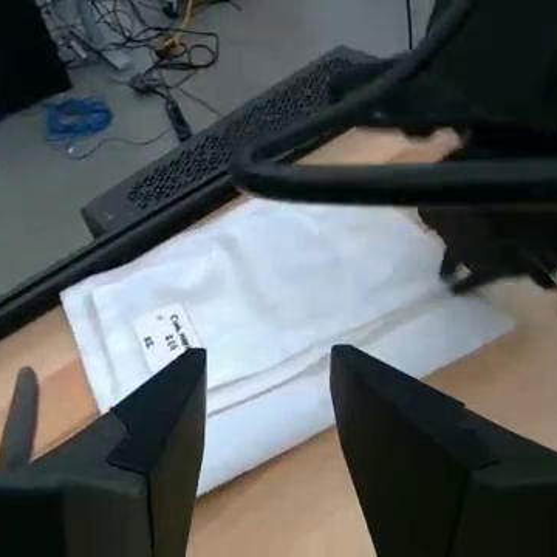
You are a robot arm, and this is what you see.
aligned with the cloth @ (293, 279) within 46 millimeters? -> nope
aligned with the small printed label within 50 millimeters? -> nope
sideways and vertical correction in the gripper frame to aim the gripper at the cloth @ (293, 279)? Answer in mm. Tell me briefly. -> You'd move 37 millimeters right and 60 millimeters down.
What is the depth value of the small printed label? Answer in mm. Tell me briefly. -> The depth is 340 millimeters.
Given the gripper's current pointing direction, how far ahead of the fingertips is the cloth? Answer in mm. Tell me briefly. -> Looks like 230 millimeters.
